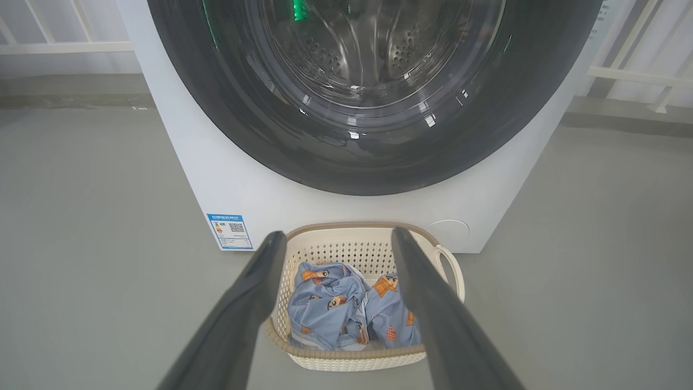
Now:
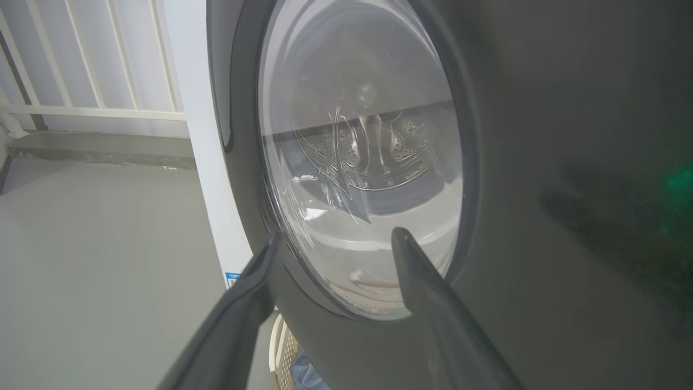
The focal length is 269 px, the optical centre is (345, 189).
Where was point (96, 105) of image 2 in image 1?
[44, 40]
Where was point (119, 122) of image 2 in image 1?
[74, 58]
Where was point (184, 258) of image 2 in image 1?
[166, 203]
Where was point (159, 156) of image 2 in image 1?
[126, 95]
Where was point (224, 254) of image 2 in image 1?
[203, 195]
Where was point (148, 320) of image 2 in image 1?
[133, 269]
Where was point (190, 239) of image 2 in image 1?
[170, 183]
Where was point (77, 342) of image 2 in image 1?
[59, 296]
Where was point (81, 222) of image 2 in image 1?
[49, 173]
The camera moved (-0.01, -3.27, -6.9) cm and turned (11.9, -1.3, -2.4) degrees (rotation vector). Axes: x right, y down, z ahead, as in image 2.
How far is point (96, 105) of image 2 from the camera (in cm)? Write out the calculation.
Same point in image 1: (44, 40)
Lens distortion: too large to triangulate
Estimated depth ≈ 105.5 cm
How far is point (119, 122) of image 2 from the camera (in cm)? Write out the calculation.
Same point in image 1: (74, 58)
Lens distortion: too large to triangulate
Estimated depth ≈ 113.8 cm
